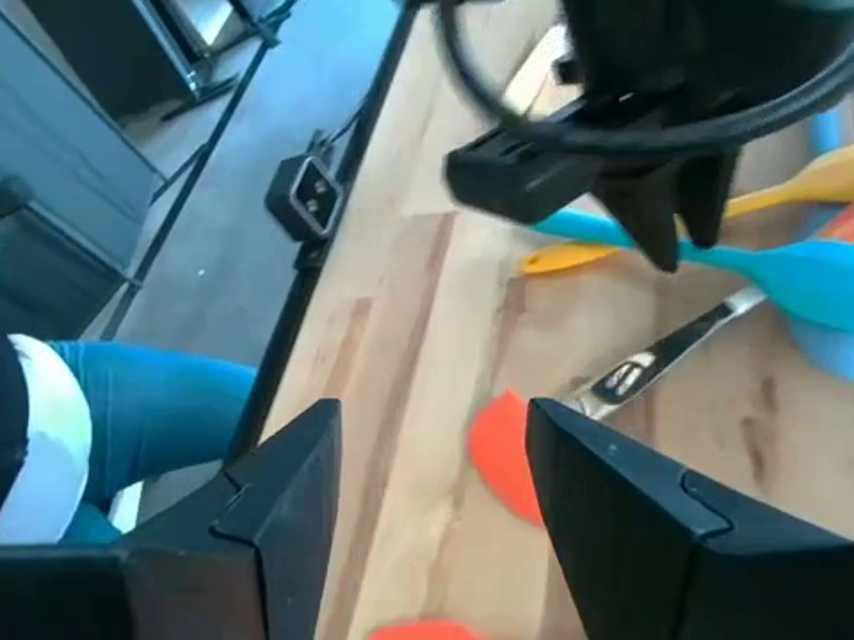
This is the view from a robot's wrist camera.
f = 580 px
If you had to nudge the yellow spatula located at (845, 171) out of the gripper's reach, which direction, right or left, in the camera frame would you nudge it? right
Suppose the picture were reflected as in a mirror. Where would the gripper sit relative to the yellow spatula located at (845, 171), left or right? right
